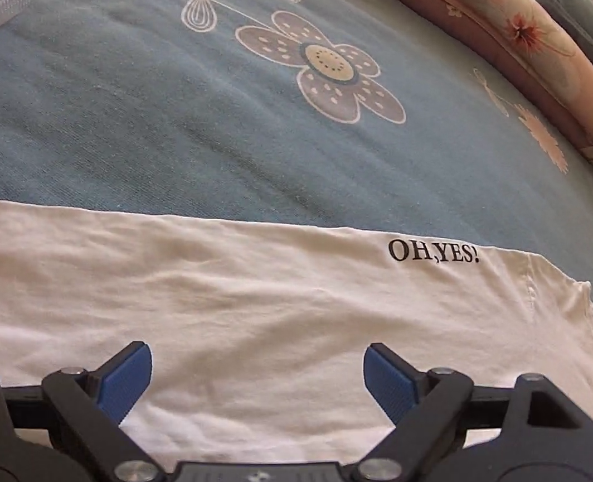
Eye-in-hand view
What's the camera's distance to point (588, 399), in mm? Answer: approx. 303 millimeters
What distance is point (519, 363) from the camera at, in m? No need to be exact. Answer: approx. 0.27 meters
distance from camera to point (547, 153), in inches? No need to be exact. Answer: approx. 23 inches
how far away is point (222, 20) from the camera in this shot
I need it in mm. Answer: approx. 343 millimeters
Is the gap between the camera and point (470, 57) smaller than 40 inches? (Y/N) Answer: Y
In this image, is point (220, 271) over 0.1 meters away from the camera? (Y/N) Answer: Y
